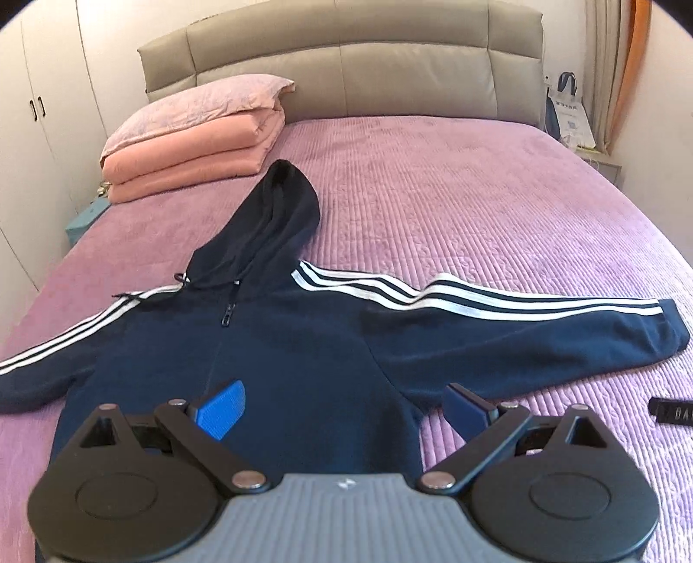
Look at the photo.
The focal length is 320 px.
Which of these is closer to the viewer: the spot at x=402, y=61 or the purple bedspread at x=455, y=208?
The purple bedspread at x=455, y=208.
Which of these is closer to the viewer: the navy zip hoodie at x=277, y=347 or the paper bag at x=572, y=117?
The navy zip hoodie.
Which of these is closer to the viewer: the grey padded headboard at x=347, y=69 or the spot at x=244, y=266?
The spot at x=244, y=266.
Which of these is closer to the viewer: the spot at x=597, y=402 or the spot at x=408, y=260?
The spot at x=597, y=402.
